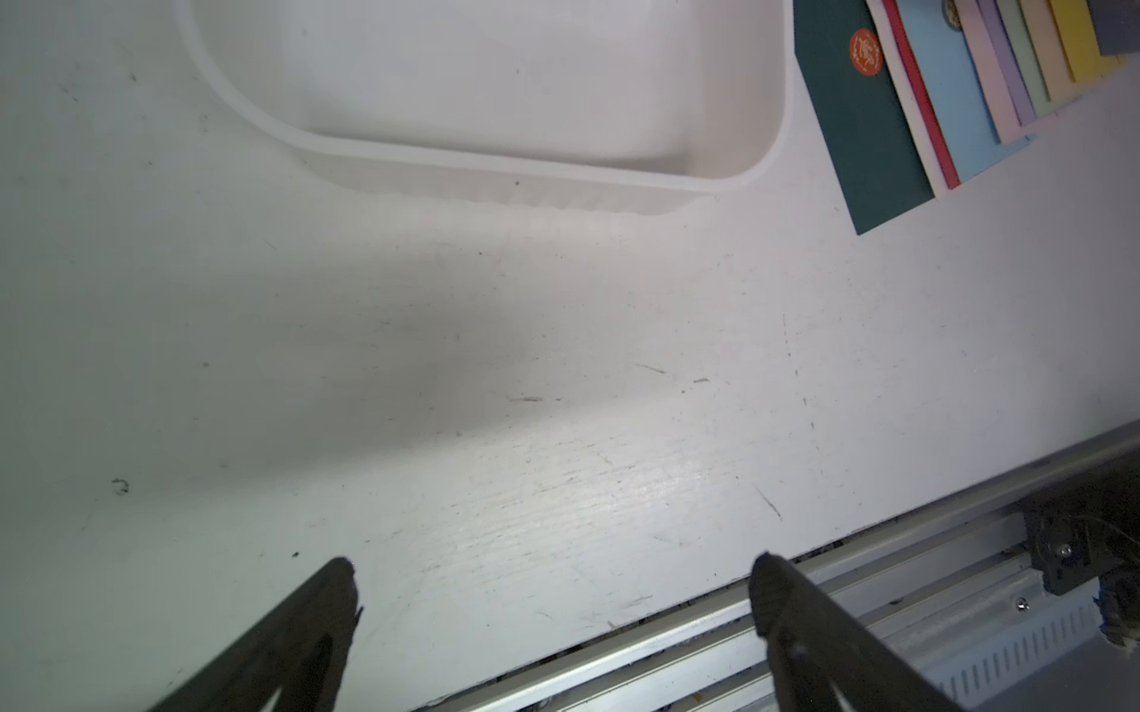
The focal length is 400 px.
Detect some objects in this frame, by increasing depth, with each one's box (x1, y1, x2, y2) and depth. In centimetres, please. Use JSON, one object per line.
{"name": "dark green envelope", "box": [794, 0, 933, 234], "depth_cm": 28.4}
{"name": "pink envelope", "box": [955, 0, 1054, 144], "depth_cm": 31.4}
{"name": "purple envelope", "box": [977, 0, 1037, 126], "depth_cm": 32.0}

